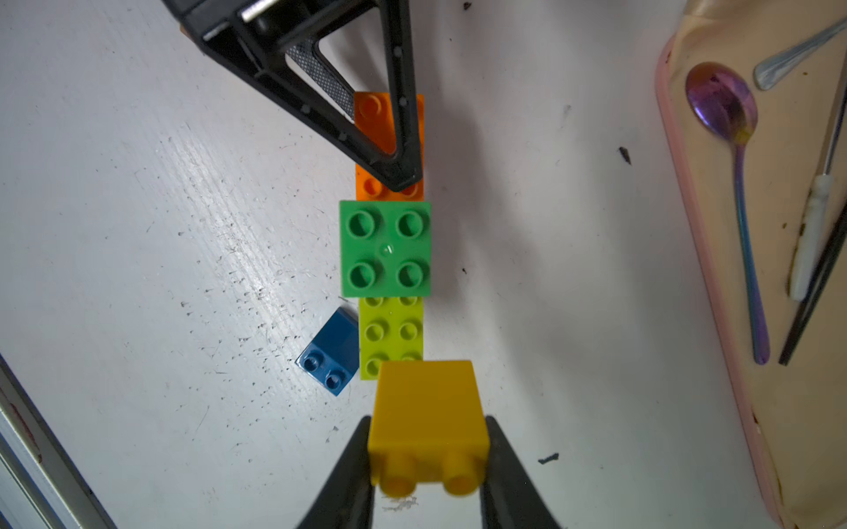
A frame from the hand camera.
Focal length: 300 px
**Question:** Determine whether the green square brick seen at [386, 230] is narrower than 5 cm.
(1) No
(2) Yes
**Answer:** (2)

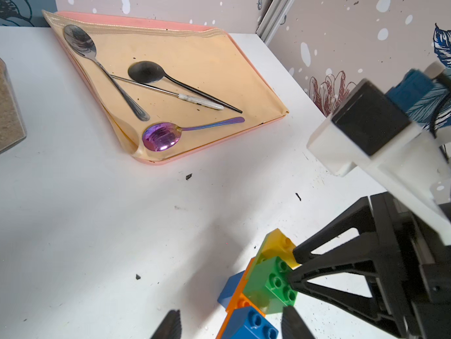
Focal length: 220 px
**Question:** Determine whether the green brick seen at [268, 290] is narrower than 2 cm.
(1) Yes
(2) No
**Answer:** (2)

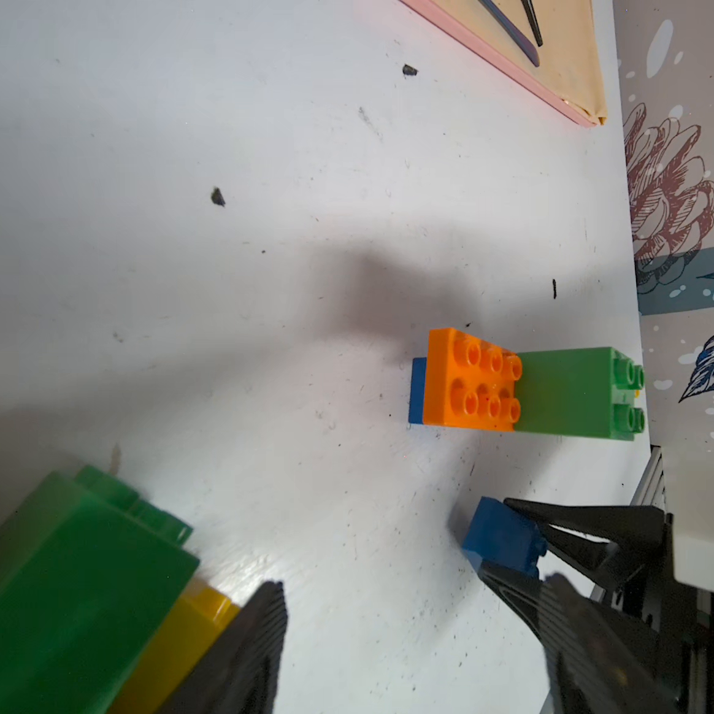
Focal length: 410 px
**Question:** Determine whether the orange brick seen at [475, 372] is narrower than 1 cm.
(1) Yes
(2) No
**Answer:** (2)

